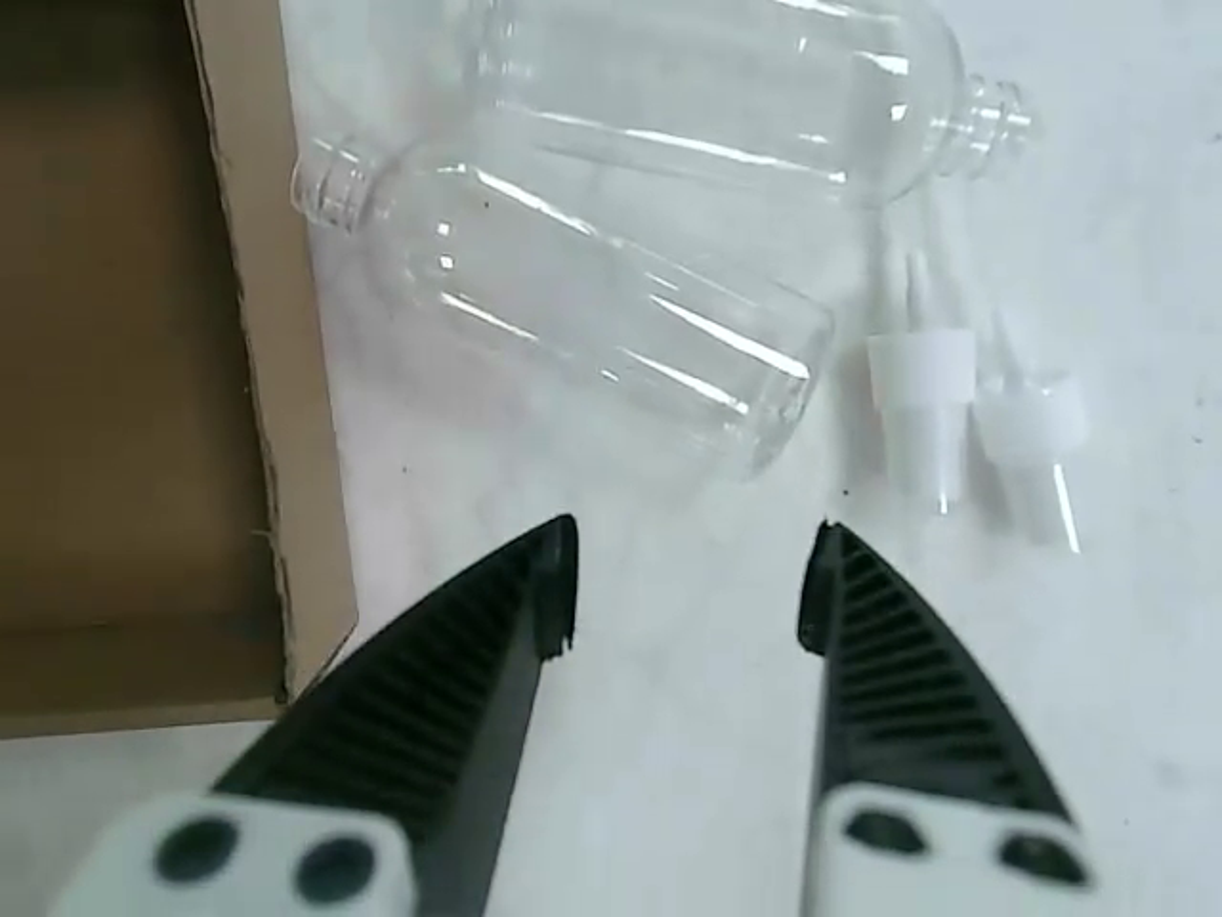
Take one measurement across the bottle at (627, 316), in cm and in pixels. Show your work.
True size ≈ 12.9 cm
Edges: (299, 160), (806, 401)
Apparent size = √((806 - 299)² + (401 - 160)²) = 561 px
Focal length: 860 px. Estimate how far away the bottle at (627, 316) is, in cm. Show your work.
Depth = focal length · true size / apparent size = 860 · 12.9 / 561 = 19.8 cm
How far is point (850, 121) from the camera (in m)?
0.196
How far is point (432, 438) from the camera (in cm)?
20.8
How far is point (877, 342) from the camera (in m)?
0.199
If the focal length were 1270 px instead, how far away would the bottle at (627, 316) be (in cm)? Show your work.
Depth = focal length · true size / apparent size = 1270 · 12.9 / 561 = 29.2 cm
